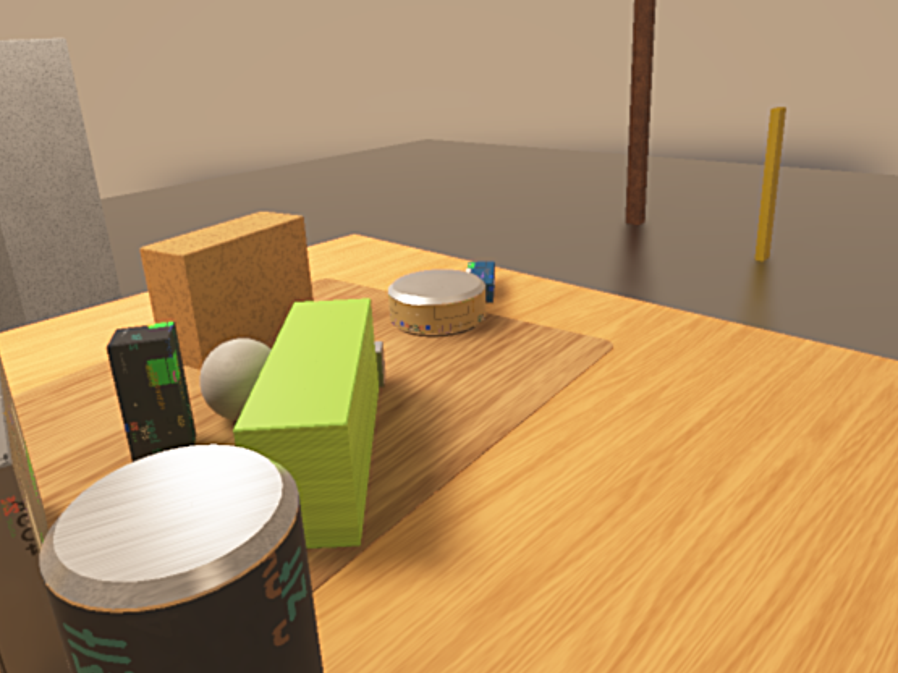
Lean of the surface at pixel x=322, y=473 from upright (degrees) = 0
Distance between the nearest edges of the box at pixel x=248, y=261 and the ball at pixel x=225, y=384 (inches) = 2.5
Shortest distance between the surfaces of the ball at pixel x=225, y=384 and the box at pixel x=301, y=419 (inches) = 0.3
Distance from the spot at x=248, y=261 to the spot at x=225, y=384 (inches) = 6.1
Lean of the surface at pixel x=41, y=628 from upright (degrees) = 0
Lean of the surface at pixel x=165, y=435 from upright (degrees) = 0
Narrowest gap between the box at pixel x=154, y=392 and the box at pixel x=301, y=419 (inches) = 2.3
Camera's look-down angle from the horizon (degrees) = 23
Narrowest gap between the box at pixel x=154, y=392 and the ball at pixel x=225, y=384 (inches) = 0.4
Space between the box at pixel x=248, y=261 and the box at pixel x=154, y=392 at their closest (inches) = 3.9
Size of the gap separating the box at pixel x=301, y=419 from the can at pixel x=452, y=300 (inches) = 3.7
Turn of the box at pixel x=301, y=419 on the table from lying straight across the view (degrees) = 88
